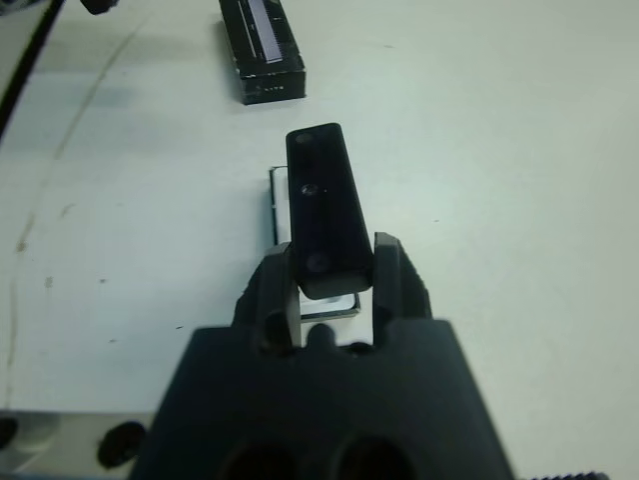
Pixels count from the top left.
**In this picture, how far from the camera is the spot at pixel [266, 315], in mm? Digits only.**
78

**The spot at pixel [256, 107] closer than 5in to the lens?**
no

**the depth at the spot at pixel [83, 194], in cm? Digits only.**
20.7

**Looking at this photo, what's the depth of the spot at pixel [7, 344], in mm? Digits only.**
168

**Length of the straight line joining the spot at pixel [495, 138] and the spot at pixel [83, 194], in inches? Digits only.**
13.3

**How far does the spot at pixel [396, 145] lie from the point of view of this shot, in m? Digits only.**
0.253

